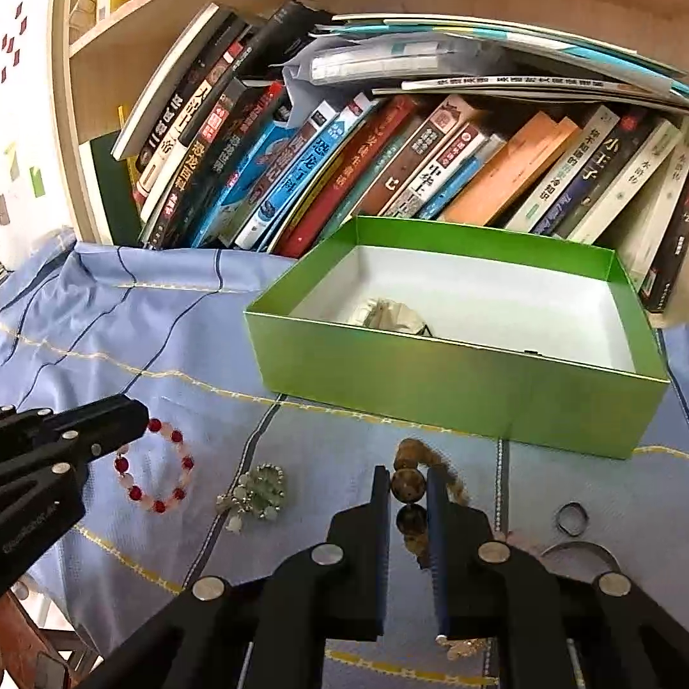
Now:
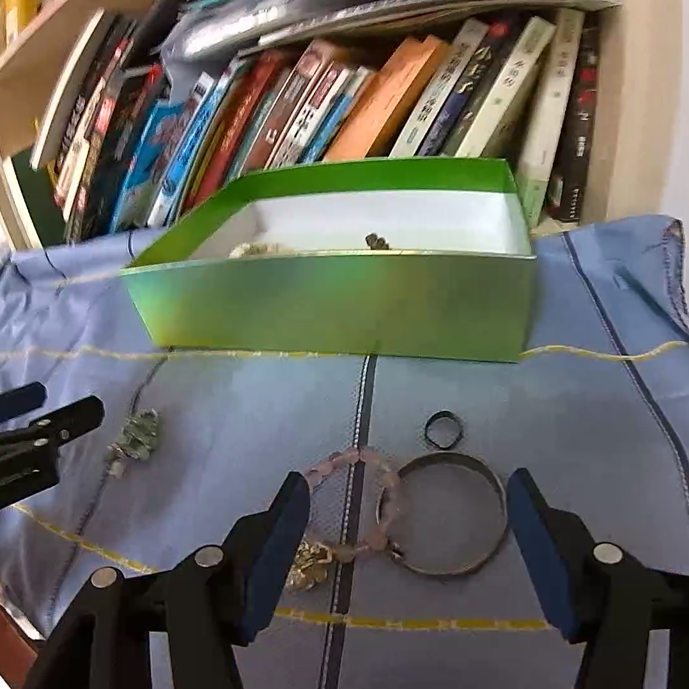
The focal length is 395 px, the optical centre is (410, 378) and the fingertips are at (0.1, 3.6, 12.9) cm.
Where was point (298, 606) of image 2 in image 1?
[452, 671]
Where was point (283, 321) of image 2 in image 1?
[415, 393]
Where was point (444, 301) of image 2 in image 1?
[575, 402]
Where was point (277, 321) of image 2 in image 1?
[408, 392]
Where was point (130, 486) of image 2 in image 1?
[252, 545]
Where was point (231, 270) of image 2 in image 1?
[370, 339]
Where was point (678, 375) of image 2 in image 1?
out of view
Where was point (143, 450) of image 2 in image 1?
[270, 509]
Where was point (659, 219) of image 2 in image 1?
out of view
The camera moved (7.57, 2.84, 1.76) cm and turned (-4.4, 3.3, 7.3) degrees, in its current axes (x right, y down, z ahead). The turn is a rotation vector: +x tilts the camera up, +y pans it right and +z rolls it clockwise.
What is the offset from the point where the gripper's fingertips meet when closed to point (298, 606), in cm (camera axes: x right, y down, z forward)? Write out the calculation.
In image 1: (452, 671)
Lens distortion: too large to triangulate
Estimated depth ≈ 14.1 cm
Right of the camera ≈ -4.7 cm
Down from the camera ≈ 9.6 cm
From the fingertips = (right, down, depth) − fingertips = (-4.7, 9.6, 14.1) − (0.1, 3.6, 12.9) = (-4.8, 6.0, 1.2) cm
Between the fingers? no
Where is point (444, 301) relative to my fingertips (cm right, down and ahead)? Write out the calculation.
In image 1: (575, 402)
Lens distortion: too large to triangulate
Estimated depth ≈ 20.8 cm
Right of the camera = (x − centre x) × depth / focal length = (444 − 410) × 20.8 / 395 = 1.8 cm
Down from the camera = (y − centre y) × depth / focal length = (301 − 378) × 20.8 / 395 = -4.1 cm
From the fingertips = (right, down, depth) − fingertips = (1.8, -4.1, 20.8) − (0.1, 3.6, 12.9) = (1.7, -7.7, 7.9) cm
Between the fingers? no
